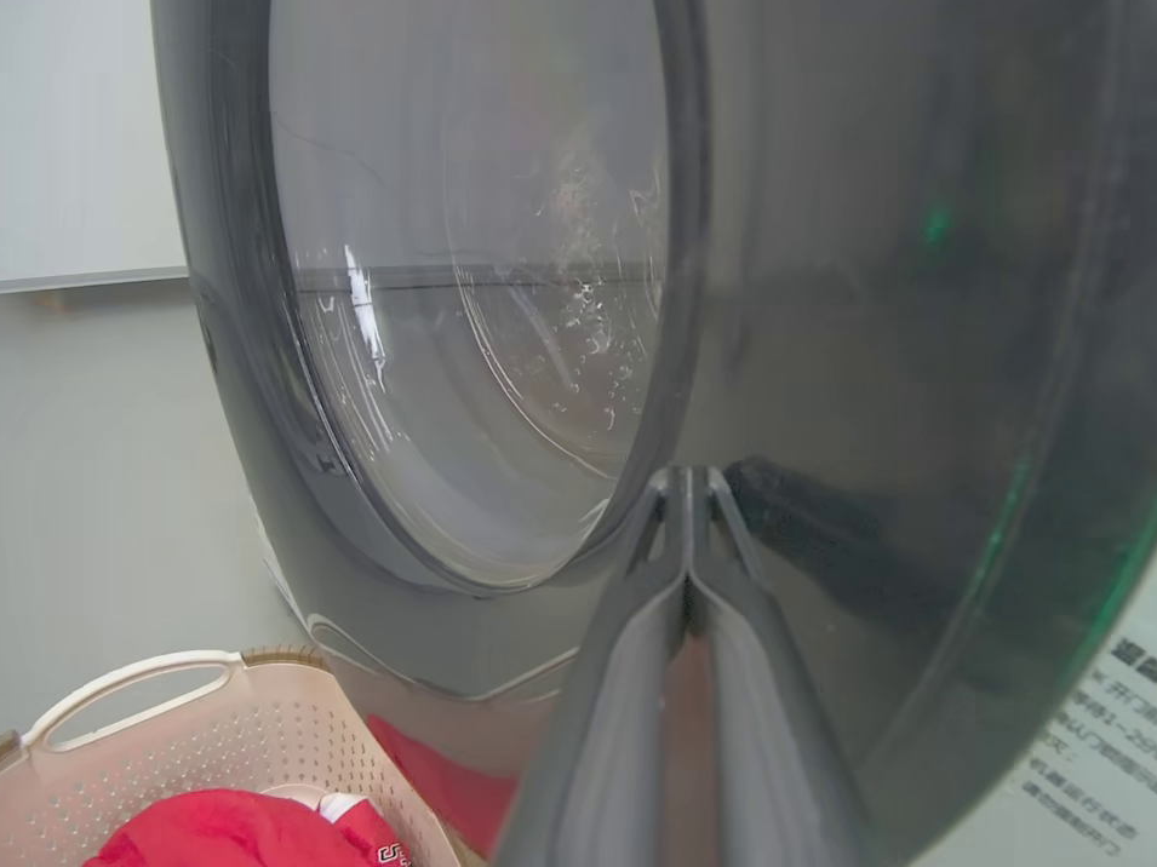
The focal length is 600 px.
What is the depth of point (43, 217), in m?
0.806
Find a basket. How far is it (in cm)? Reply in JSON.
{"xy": [132, 685], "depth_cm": 34.7}
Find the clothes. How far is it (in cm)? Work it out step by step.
Position in the image: (240, 831)
Endpoints: (121, 825), (391, 825)
Size in the image = 391 − 121 = 270 px
True size ≈ 15.6 cm
Distance = focal length × true size ÷ size in the image = 600 × 15.6 ÷ 270 = 34.7 cm
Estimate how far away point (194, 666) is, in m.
0.373
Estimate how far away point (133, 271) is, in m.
0.926
